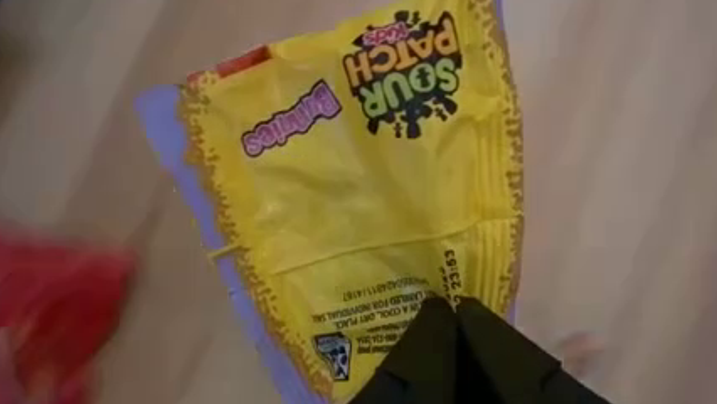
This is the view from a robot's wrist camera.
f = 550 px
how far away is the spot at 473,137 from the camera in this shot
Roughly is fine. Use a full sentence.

The photo places the spot at 473,137 at a depth of 10cm.

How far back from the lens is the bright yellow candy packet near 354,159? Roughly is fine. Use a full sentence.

From the lens, the bright yellow candy packet near 354,159 is about 11cm away.

